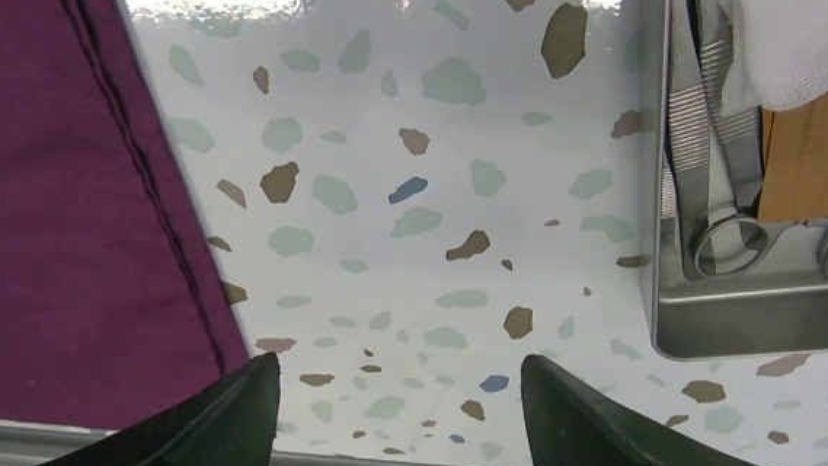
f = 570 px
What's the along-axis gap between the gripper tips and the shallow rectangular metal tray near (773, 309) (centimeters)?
about 5.1 cm
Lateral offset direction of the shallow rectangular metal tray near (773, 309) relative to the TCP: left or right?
right
